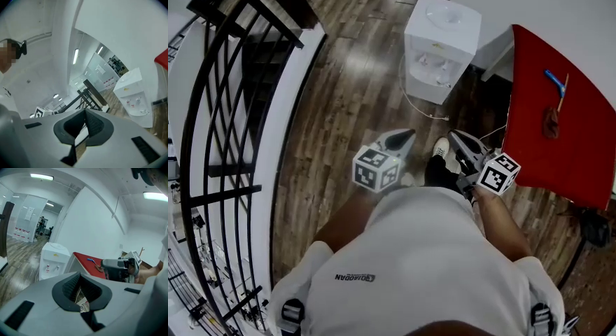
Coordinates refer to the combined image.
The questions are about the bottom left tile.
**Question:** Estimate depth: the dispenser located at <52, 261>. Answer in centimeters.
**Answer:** Roughly 45.2 centimeters

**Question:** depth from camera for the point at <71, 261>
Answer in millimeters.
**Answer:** Roughly 1082 millimeters

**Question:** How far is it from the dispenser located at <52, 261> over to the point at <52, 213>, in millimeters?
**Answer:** Roughly 5427 millimeters

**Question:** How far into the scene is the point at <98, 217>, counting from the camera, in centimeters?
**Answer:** Roughly 96.7 centimeters

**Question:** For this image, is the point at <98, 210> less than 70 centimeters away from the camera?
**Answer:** No

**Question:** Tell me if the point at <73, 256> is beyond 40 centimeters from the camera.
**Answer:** Yes

